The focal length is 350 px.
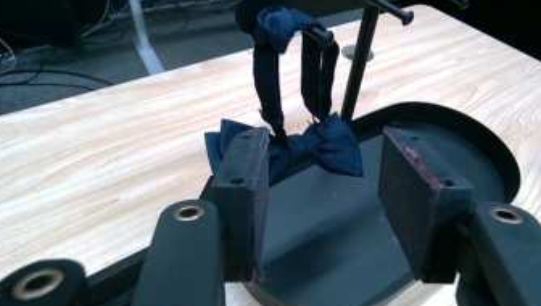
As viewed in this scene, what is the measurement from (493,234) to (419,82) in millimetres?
455

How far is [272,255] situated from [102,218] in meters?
0.15

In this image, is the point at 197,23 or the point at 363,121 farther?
the point at 197,23

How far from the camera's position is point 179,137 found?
0.38 metres

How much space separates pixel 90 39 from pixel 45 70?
0.28 m

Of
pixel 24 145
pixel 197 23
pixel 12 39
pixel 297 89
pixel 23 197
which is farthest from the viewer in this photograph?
pixel 197 23

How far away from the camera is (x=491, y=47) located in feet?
1.78

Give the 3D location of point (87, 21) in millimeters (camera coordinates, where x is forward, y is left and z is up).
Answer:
(1758, 907, 655)

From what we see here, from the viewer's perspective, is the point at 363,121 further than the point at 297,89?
No

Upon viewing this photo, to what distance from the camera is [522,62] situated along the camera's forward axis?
20.30 inches

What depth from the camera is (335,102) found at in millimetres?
435

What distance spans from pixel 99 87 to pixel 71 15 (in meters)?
0.29

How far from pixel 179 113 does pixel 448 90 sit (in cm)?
35.2

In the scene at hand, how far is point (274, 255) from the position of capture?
29.1cm

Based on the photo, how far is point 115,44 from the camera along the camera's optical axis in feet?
5.61

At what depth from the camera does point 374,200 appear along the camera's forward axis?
0.33 metres

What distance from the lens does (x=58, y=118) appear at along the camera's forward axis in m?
0.40

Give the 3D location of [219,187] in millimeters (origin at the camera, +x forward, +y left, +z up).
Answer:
(74, 10, -7)

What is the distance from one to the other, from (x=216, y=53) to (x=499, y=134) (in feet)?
4.79

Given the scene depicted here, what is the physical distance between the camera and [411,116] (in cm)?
39.9

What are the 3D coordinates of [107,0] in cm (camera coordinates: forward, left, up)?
(173.1, 80.3, 75.1)

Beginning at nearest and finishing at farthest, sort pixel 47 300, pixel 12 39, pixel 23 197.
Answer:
pixel 47 300 → pixel 23 197 → pixel 12 39

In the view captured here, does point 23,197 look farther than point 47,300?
Yes
